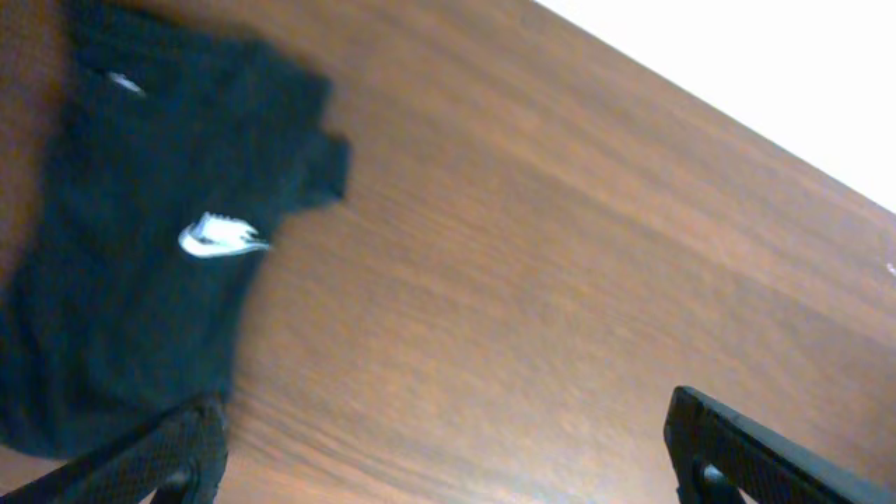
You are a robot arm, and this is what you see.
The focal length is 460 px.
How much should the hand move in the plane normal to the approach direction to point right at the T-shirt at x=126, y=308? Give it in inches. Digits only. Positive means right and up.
-7.9, -3.2

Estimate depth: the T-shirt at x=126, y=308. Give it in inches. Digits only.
11.0

